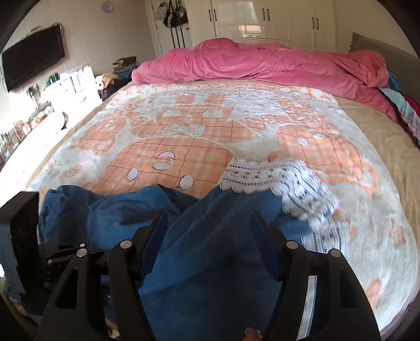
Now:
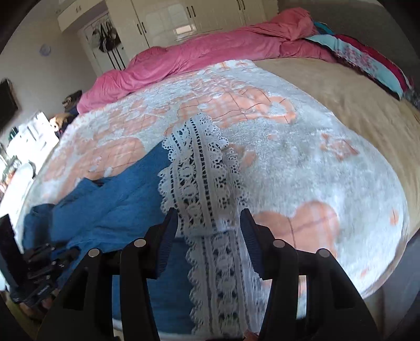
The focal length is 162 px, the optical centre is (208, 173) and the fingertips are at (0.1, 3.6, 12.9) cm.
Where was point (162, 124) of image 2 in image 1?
[262, 147]
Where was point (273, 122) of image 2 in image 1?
[363, 192]
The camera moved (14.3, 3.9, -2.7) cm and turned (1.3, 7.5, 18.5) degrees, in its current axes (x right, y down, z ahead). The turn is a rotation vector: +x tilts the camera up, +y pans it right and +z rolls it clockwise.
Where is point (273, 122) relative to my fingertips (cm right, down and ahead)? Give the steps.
In image 1: (363, 192)
Lens distortion: too large to triangulate
Depth by eye ≈ 24.3 cm
Right of the camera ≈ 10.6 cm
Down from the camera ≈ -8.3 cm
Offset = (right, down, depth) - fingertips = (10.6, -8.3, 24.3) - (0.1, 3.6, 12.9) = (10.5, -11.9, 11.4) cm
Would closing now pinch that exact spot? no
